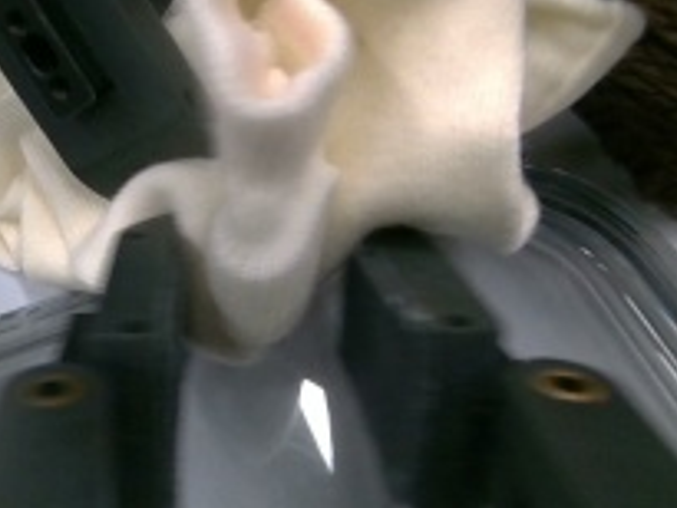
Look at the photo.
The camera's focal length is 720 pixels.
The depth of the point at (582, 407) is 0.068 m.
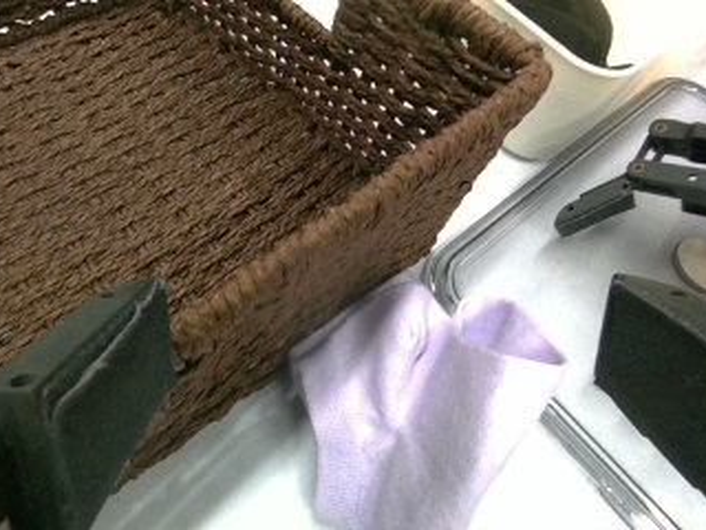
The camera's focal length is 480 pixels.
The depth of the point at (307, 91) is 0.255 m.
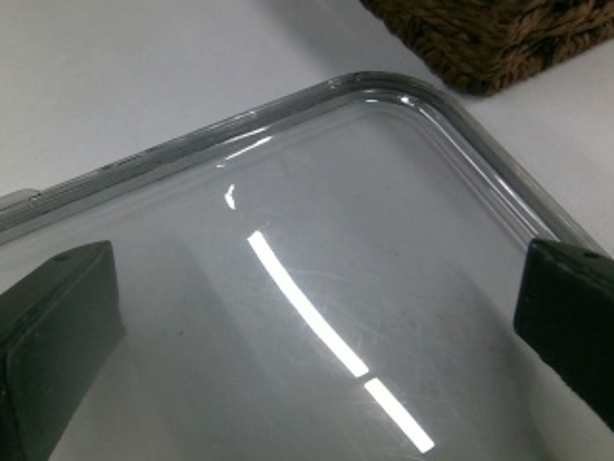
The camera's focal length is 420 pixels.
The depth of the point at (607, 200) is 0.126 m.
